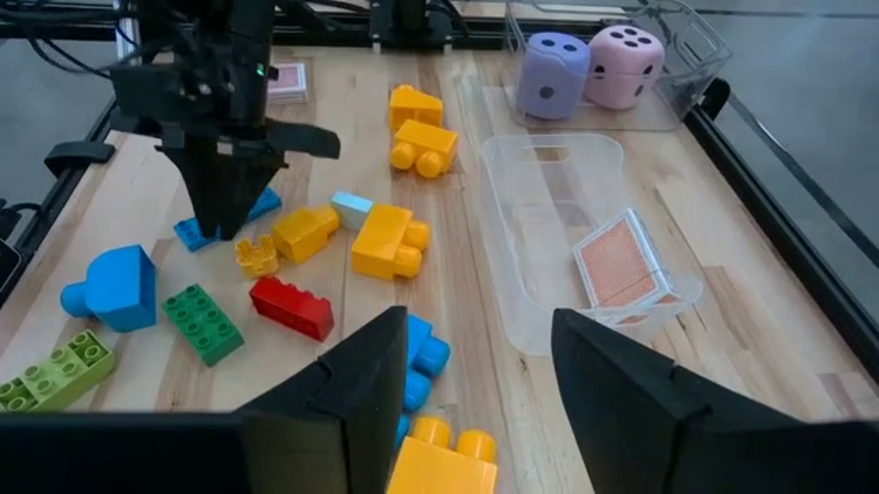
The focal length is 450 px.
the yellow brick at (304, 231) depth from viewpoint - 0.40 metres
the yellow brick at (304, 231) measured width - 0.04 metres
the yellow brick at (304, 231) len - 0.06 metres
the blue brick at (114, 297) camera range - 0.34 metres
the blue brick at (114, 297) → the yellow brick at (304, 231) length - 0.15 metres
